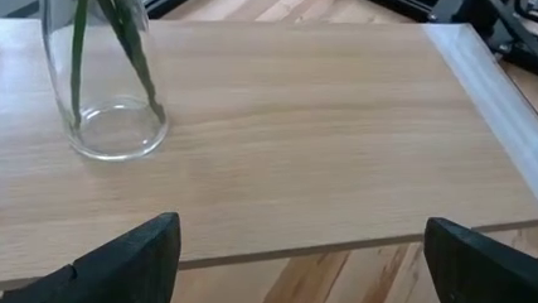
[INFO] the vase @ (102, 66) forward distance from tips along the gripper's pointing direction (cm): 10.8
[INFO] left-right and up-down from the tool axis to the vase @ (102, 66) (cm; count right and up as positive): [-9.4, 3.3]
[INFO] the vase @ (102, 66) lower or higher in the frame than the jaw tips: higher
